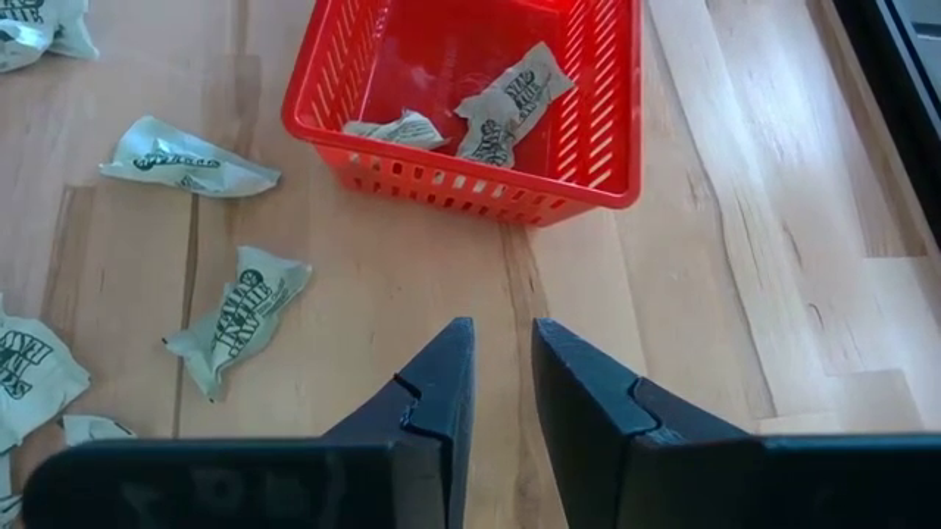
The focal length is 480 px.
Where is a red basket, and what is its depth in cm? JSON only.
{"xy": [397, 53], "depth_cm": 22.0}
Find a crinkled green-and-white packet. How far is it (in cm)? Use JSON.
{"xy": [44, 28], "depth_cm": 18.2}
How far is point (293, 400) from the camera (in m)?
0.167
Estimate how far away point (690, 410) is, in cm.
6.6
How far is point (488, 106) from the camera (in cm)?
21.3
